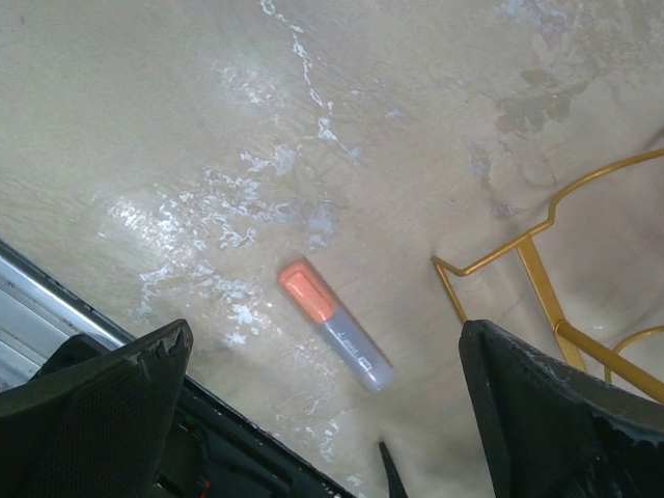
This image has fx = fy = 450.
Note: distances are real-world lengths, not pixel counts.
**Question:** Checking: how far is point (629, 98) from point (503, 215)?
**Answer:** 12.8 centimetres

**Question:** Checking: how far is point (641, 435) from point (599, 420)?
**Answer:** 1.1 centimetres

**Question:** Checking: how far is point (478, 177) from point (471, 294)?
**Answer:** 8.9 centimetres

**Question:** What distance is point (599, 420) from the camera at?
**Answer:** 7.2 centimetres

